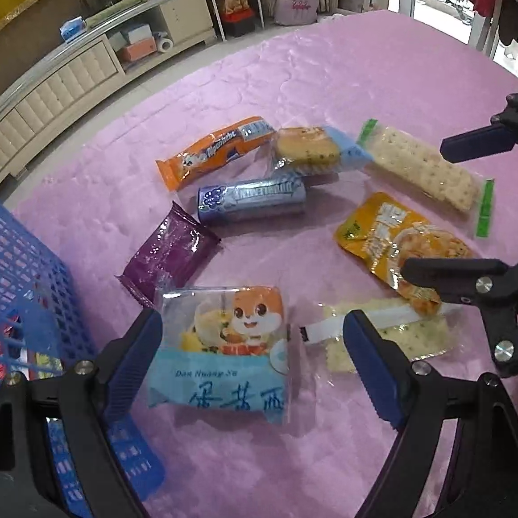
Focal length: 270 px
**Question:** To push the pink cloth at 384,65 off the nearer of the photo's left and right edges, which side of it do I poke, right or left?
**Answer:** Left.

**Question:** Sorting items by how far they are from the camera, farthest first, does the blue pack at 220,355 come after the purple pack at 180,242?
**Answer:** Yes.

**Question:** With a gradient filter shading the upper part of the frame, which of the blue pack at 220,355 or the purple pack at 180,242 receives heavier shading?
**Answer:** The purple pack.

